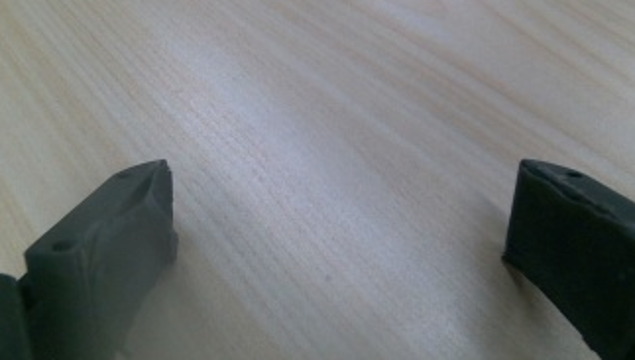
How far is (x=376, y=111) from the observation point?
4.83 inches

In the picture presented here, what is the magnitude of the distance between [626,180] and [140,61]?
0.142m

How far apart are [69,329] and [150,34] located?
0.331 ft

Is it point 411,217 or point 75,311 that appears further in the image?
point 411,217

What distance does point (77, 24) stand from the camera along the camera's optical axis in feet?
0.444

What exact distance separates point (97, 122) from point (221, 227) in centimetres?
5.0

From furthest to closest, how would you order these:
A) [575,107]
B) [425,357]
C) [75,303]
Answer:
[575,107] > [425,357] > [75,303]

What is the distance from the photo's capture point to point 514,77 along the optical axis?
129mm

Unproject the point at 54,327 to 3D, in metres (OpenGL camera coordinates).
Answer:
(-0.039, -0.022, -0.062)

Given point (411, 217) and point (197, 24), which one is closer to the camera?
point (411, 217)

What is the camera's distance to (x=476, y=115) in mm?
123

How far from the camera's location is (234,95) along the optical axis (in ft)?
0.408

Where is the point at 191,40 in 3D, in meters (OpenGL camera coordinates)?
(-0.040, 0.045, -0.133)

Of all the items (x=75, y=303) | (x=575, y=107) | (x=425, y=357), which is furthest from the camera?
(x=575, y=107)

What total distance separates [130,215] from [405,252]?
0.064 metres

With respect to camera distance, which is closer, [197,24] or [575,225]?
[575,225]

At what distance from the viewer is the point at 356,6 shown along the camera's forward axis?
141 mm

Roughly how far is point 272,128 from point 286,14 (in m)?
0.045

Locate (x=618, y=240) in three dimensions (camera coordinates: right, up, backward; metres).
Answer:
(0.045, -0.009, -0.066)

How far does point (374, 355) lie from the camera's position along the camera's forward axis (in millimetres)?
95

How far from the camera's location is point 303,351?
0.313 feet

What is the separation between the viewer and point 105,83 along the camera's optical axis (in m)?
0.125
